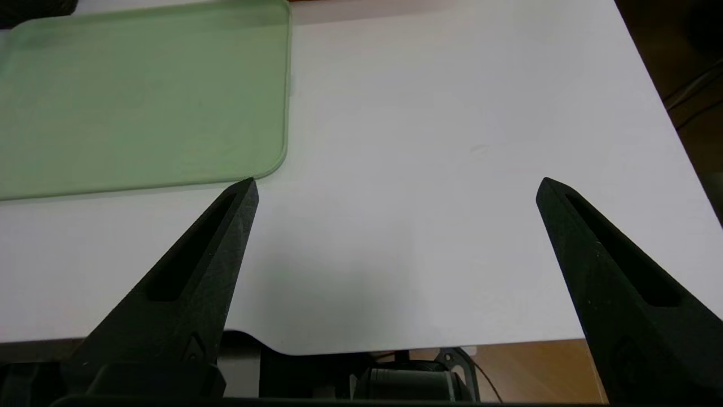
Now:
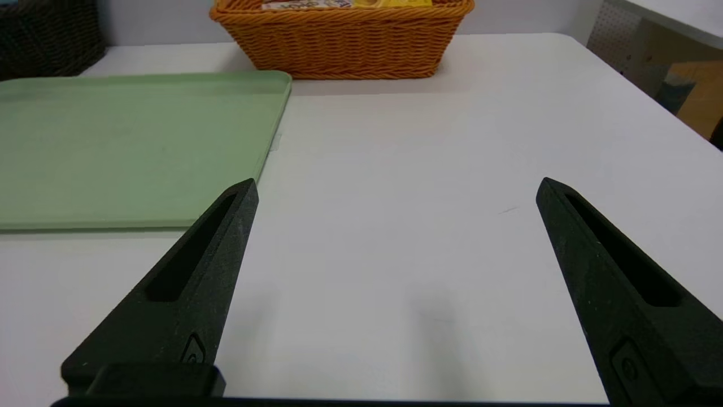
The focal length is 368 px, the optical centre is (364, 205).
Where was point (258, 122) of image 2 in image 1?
[271, 64]
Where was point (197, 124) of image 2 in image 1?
[219, 70]
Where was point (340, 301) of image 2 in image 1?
[360, 228]
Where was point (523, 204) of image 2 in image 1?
[485, 142]
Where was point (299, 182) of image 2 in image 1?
[318, 131]
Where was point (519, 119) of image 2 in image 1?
[496, 47]
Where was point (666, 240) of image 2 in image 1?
[578, 169]
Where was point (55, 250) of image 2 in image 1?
[161, 202]
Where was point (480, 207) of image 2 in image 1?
[454, 147]
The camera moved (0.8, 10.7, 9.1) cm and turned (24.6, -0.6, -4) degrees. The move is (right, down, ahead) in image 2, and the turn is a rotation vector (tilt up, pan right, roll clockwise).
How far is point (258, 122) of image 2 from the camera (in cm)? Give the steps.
Match in image 1: (271, 64)
Lens distortion: small
Without the rotation = (271, 64) rotated by (-24.6, 0.6, 4) degrees = (285, 223)
Disparity in y = 223 - 122 = 101 px
Pixels from centre = 223 - 205 = 18 px
Depth = (focal length · move down - pixels from centre · move ahead) / disparity = (368 · 10.7 - 18 · 9.1) / 101 = (3937.6 - 163.8) / 101 = 3773.8 / 101 = 37.4 cm
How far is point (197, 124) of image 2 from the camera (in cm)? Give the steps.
Match in image 1: (219, 70)
Lens distortion: small
Without the rotation = (219, 70) rotated by (-24.6, 0.6, 4) degrees = (236, 225)
Disparity in y = 225 - 124 = 101 px
Pixels from centre = 225 - 205 = 20 px
Depth = (focal length · move down - pixels from centre · move ahead) / disparity = (368 · 10.7 - 20 · 9.1) / 101 = (3937.6 - 182) / 101 = 3755.6 / 101 = 37.2 cm
